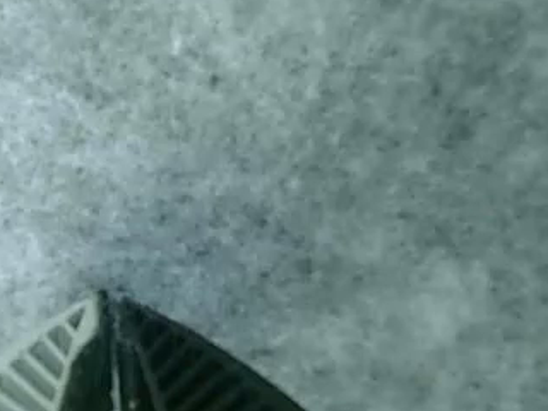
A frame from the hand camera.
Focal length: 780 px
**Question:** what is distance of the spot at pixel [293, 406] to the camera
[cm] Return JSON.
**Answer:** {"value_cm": 10.3}

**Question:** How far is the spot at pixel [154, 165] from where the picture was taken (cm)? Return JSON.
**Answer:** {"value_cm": 14.6}

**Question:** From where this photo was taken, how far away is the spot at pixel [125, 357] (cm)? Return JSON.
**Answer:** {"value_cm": 12.7}

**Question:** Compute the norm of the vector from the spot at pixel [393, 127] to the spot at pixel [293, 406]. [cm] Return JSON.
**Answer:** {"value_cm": 6.5}

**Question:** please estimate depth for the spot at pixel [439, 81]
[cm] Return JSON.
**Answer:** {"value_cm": 14.8}

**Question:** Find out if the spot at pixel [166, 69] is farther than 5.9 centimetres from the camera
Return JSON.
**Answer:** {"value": true}

